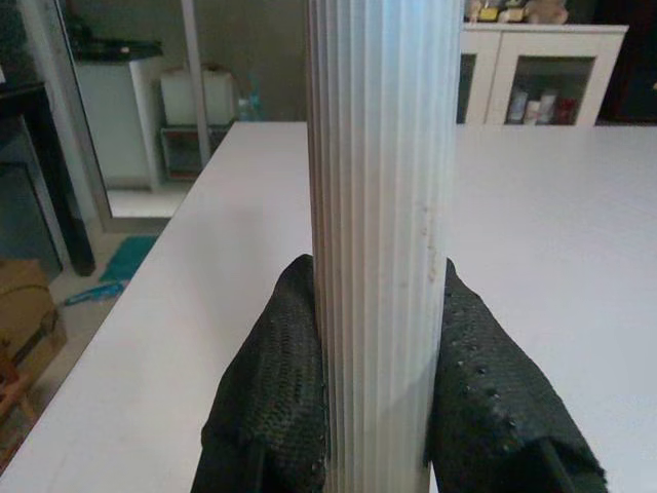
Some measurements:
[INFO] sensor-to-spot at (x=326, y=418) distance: 7.1 cm.
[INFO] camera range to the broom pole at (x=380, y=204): 5.9 cm.
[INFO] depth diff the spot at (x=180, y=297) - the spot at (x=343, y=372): 24.4 cm.
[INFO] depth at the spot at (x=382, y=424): 6.7 cm.
